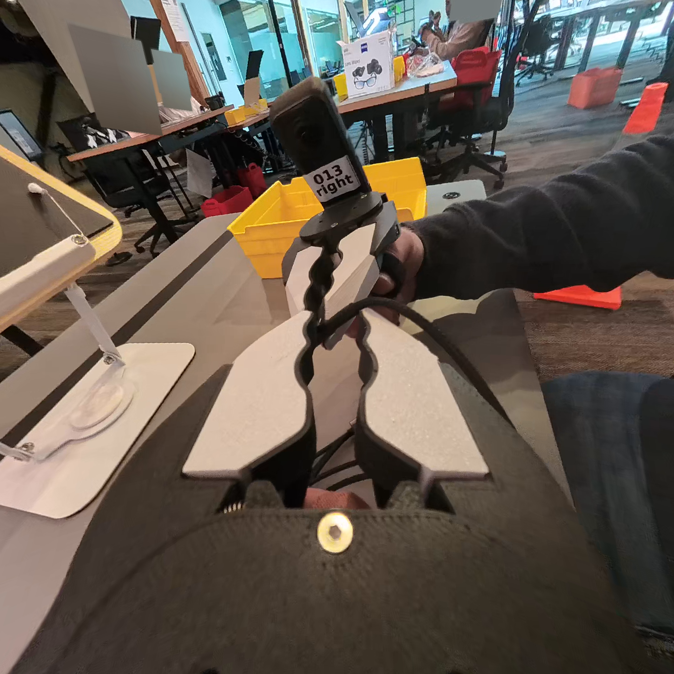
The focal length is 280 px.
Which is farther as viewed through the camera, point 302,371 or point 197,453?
point 302,371

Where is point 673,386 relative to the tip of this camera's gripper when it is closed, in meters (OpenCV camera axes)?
(0.324, 0.058, 0.130)

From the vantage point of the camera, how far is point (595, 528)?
0.224 m

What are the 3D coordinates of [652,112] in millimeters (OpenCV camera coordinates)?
(943, -672, 845)

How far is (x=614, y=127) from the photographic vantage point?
258.9 cm

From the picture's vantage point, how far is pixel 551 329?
1154 mm

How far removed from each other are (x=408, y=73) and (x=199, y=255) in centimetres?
197.7

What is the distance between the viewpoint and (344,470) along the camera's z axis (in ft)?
0.805

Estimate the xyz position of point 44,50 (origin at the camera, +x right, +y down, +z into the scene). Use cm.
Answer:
(-508.9, -497.4, 491.3)

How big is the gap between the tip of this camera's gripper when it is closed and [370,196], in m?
0.132

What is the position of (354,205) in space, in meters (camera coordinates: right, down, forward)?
(0.014, -0.106, 0.227)

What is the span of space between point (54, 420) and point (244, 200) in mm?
2793

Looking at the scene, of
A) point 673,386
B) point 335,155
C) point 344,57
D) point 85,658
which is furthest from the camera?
point 344,57

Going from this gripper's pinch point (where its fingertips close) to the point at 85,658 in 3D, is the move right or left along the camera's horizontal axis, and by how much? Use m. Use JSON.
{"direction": "left", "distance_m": 0.033}

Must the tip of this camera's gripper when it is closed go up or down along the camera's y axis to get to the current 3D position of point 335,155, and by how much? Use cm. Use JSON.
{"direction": "up", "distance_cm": 12.6}

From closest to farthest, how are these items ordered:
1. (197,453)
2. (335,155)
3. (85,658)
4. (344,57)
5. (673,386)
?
1. (85,658)
2. (197,453)
3. (335,155)
4. (673,386)
5. (344,57)

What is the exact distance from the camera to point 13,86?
4653 mm

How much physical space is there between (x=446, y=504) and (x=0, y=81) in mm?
8138

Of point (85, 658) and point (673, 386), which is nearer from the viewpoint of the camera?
point (85, 658)

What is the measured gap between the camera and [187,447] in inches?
2.65

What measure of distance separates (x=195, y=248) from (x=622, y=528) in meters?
0.823

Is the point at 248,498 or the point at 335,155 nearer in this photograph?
the point at 248,498

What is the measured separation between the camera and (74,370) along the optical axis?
17.19 inches

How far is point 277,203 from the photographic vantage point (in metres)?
0.570

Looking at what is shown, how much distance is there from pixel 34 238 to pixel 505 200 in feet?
1.519

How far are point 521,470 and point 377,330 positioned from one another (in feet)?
0.205

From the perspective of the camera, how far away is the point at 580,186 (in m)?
0.250
